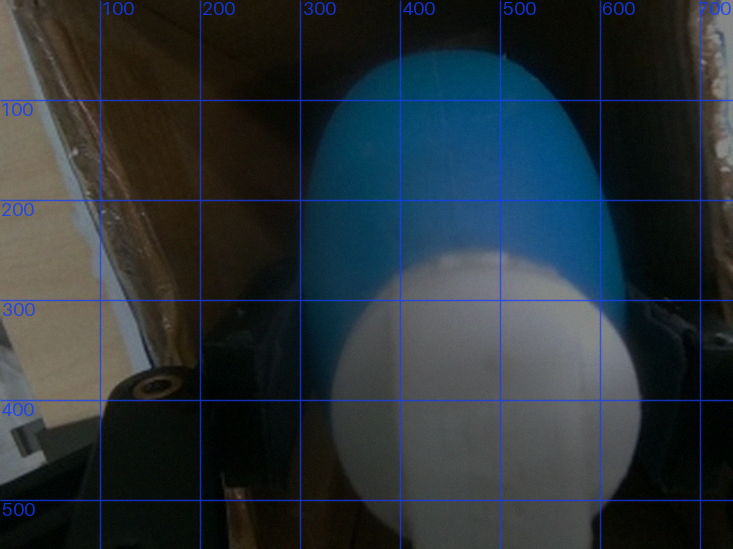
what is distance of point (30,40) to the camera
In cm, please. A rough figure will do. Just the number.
8
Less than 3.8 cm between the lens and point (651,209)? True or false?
false
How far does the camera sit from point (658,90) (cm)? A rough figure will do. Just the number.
8
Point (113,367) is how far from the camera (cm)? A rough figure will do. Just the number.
29
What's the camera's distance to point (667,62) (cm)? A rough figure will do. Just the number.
8
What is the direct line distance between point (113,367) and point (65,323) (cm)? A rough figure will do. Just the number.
4
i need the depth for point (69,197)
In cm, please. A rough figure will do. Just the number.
28
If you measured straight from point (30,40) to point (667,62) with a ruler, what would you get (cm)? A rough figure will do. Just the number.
10
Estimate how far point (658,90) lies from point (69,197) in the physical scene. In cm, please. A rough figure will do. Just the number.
29
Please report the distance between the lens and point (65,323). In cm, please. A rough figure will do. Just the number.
30
